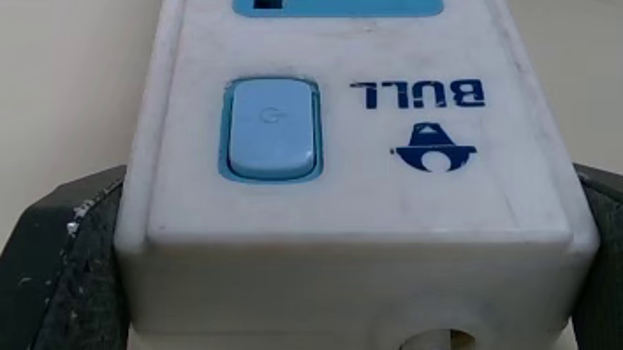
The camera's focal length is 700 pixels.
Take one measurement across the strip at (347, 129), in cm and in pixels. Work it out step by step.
Real size ~ 5.5 cm
Endpoints: (142, 97), (568, 164)
Size in the image = sqrt((568 - 142)**2 + (164 - 97)**2) = 431 px
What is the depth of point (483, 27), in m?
0.10
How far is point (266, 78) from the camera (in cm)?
9.5
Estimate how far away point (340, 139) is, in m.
0.09
